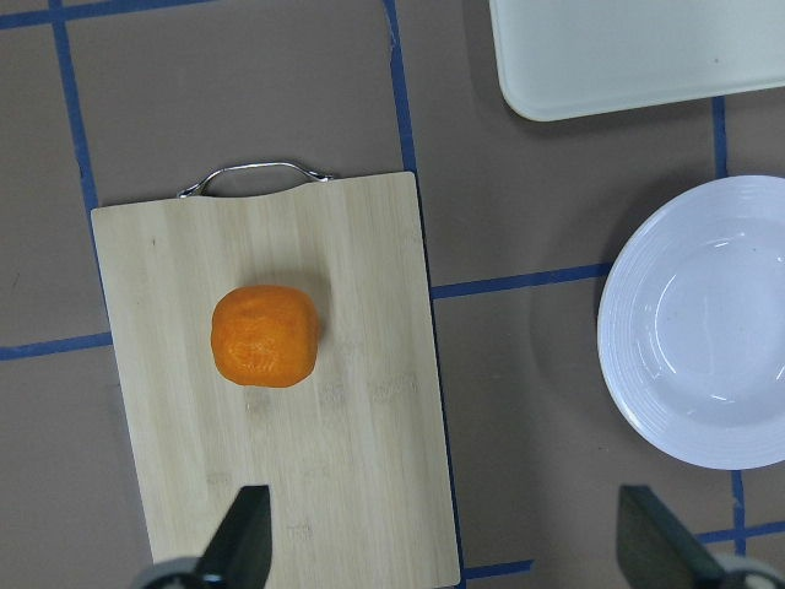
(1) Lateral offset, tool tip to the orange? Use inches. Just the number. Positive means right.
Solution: -3.9
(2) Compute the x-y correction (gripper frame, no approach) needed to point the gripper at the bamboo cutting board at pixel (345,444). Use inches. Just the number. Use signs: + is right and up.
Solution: [-2.1, -3.6]
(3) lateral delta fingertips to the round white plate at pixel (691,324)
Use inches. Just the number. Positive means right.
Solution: +8.7
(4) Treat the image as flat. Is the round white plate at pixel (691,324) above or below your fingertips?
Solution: above
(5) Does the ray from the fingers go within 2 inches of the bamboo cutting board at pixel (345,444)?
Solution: no
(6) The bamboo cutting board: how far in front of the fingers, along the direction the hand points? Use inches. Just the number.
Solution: 11.0
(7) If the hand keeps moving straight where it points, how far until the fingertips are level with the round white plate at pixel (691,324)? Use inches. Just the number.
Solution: 11.6
